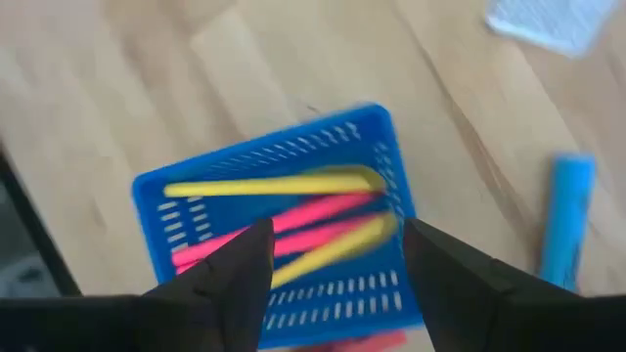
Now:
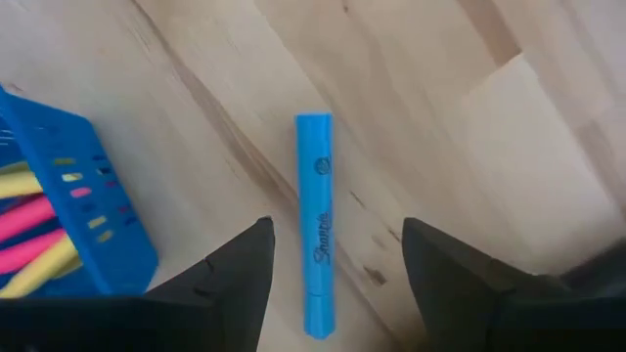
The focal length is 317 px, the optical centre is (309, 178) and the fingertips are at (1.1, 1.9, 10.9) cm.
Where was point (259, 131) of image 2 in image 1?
[511, 163]
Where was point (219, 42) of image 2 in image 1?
[490, 90]
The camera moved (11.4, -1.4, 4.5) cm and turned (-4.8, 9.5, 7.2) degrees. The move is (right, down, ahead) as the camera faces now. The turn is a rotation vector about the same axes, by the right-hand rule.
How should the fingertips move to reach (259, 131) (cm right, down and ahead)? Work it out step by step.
Match in image 1: (511, 163)
Lens distortion: small
Corrected for the turn = (511, 163) rotated by (4.8, -9.5, -7.2) degrees = (441, 118)
Parallax in x = 441 - 259 = 182 px
Pixels from centre = 441 - 309 = 132 px
Depth = (focal length * move right - pixels from centre * move ahead) / parallax = (317 * 11.4 - 132 * 4.5) / 182 = (3613.8 - 594) / 182 = 3019.8 / 182 = 16.6 cm
Right of the camera = (x - centre x) * depth / focal length = (259 - 309) * 16.6 / 317 = -2.6 cm
Down from the camera = (y - centre y) * depth / focal length = (131 - 178) * 16.6 / 317 = -2.5 cm
Offset = (right, down, depth) - fingertips = (-2.6, -2.5, 16.6) - (1.1, 1.9, 10.9) = (-3.7, -4.4, 5.7) cm
Between the fingers? no
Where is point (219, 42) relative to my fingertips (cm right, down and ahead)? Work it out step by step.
Match in image 1: (490, 90)
Lens distortion: small
Corrected for the turn = (490, 90) rotated by (4.8, -9.5, -7.2) degrees = (417, 50)
Parallax in x = 417 - 219 = 198 px
Pixels from centre = 417 - 309 = 108 px
Depth = (focal length * move right - pixels from centre * move ahead) / parallax = (317 * 11.4 - 108 * 4.5) / 198 = (3613.8 - 486) / 198 = 3127.8 / 198 = 15.8 cm
Right of the camera = (x - centre x) * depth / focal length = (219 - 309) * 15.8 / 317 = -4.5 cm
Down from the camera = (y - centre y) * depth / focal length = (42 - 178) * 15.8 / 317 = -6.8 cm
Offset = (right, down, depth) - fingertips = (-4.5, -6.8, 15.8) - (1.1, 1.9, 10.9) = (-5.6, -8.7, 4.9) cm
Between the fingers? no
